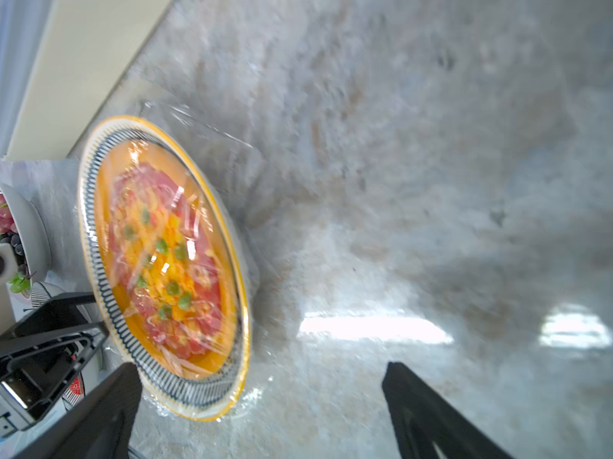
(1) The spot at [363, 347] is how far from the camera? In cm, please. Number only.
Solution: 14.1
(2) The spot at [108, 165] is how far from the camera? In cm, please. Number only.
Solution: 17.8
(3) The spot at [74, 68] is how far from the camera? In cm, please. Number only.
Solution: 16.4
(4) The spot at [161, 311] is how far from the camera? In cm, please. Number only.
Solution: 18.9
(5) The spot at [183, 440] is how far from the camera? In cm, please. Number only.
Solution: 27.0
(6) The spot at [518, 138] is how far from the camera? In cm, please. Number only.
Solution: 9.9
